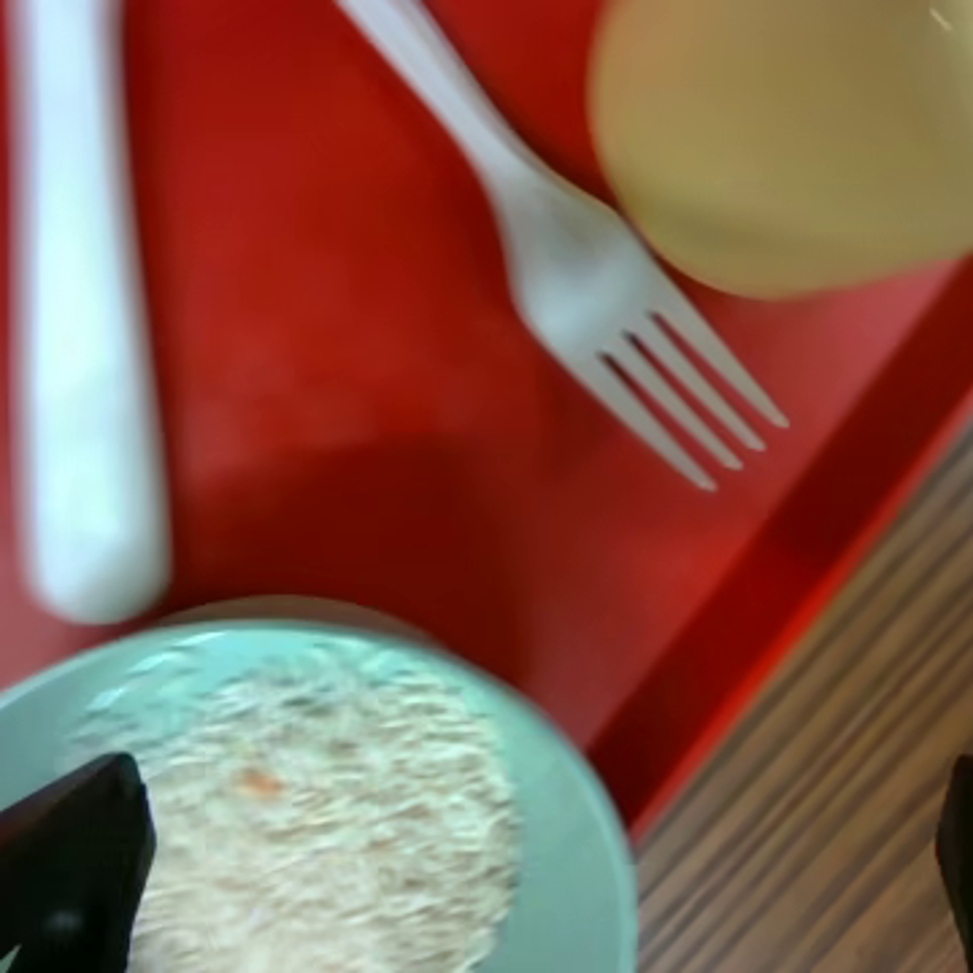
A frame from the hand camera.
> To slide the rice at (331, 798) away from the centre of the photo, which side of it should I push, right or left?
right
> To separate the rice at (331, 798) from the gripper, is it good advice to move the rice at (331, 798) toward the camera image's left?
yes
